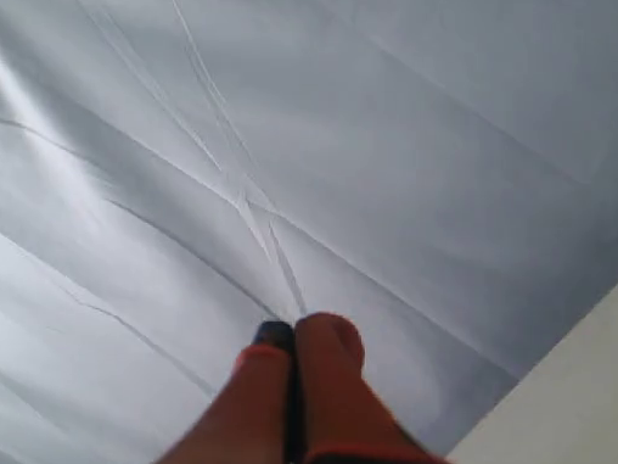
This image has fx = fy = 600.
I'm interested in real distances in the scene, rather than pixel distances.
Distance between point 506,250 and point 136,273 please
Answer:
46.4 cm.
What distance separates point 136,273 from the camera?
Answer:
79.1 cm.
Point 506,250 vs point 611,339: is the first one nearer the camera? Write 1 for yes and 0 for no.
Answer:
0
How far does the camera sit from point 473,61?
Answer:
63.7 cm.
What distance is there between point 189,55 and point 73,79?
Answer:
15.3 cm.
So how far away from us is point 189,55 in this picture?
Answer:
68.9 cm.
